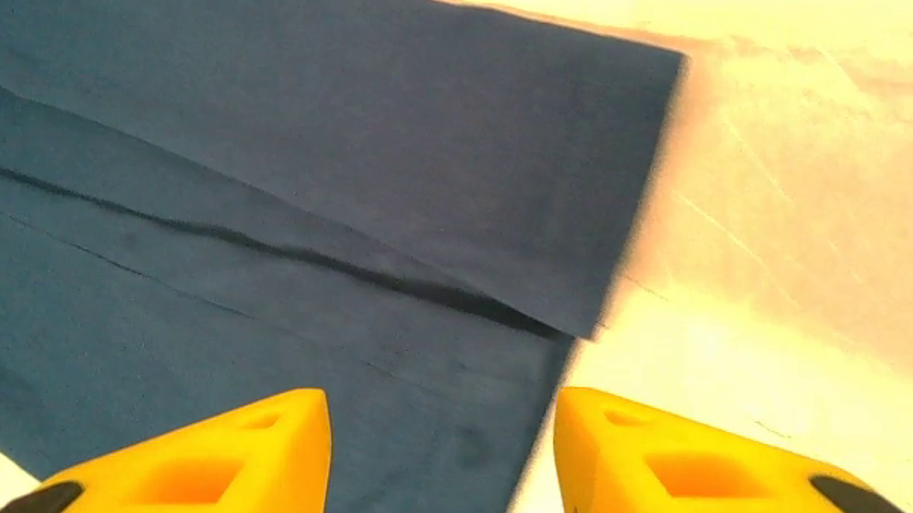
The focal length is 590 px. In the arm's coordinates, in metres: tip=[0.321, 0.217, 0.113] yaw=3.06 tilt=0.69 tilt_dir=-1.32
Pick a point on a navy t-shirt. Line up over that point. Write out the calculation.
Navy t-shirt: at (288, 165)
Going straight down, the gripper lands at: (520, 364)
Gap right in the picture ~ -0.083 m
Gap up in the picture ~ 0.070 m
Picture right, in the arm's axes = (cos(yaw), sin(yaw)) = (cos(3.06), sin(3.06)) = (-0.997, 0.082)
Picture up, in the arm's axes = (-sin(yaw), cos(yaw)) = (-0.082, -0.997)
Move = gap right * picture right + gap up * picture up = -0.083 * (-0.997, 0.082) + 0.070 * (-0.082, -0.997) = (0.077, -0.077) m
New position = tip + move = (0.321, 0.217) + (0.077, -0.077) = (0.398, 0.140) m
Length of the move = sqrt(0.077**2 + (-0.077)**2) = 0.109 m
Lined up already (within 0.02 m)? 0.109 >= 0.02, so no
